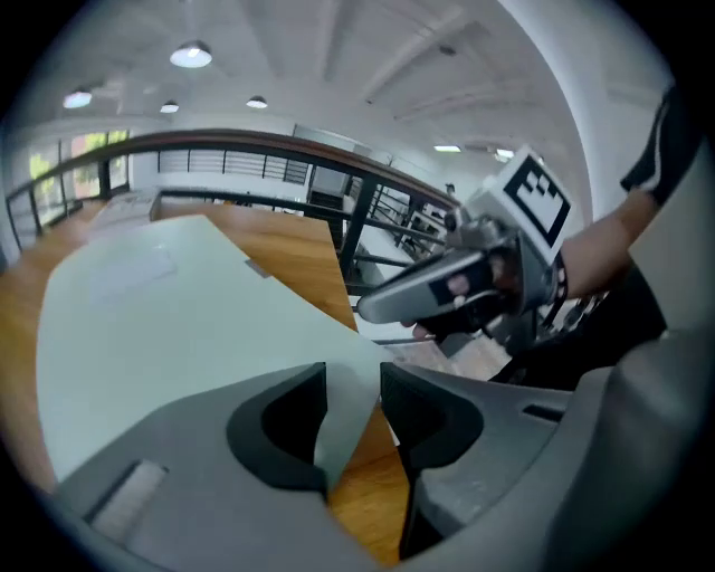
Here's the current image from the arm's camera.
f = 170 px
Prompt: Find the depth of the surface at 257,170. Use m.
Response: 4.83 m

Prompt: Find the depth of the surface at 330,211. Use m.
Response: 0.67 m

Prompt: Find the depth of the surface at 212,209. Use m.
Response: 0.40 m

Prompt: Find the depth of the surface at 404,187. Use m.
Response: 0.63 m

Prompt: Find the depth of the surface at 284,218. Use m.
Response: 0.47 m

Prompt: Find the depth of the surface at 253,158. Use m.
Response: 4.52 m

